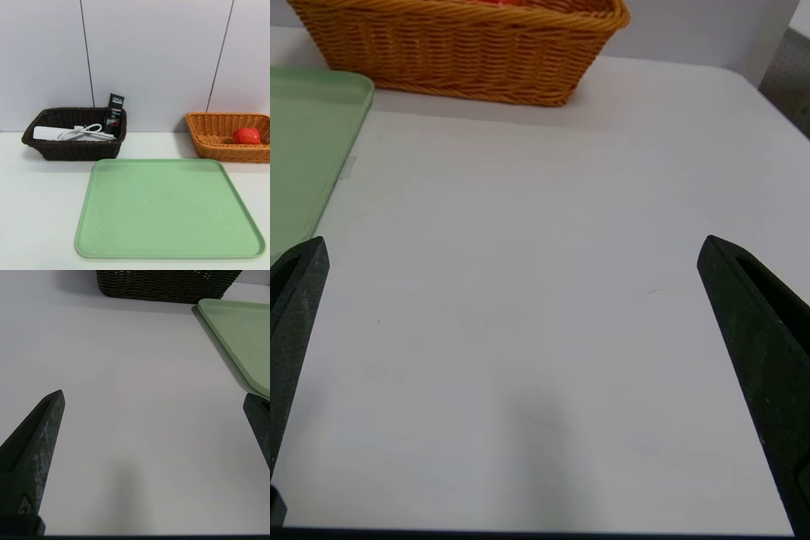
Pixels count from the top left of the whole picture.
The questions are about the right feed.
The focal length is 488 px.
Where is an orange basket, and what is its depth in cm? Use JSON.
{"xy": [466, 48], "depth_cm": 40.9}
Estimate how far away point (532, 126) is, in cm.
42.4
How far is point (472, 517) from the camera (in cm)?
17.9
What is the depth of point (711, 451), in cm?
20.6
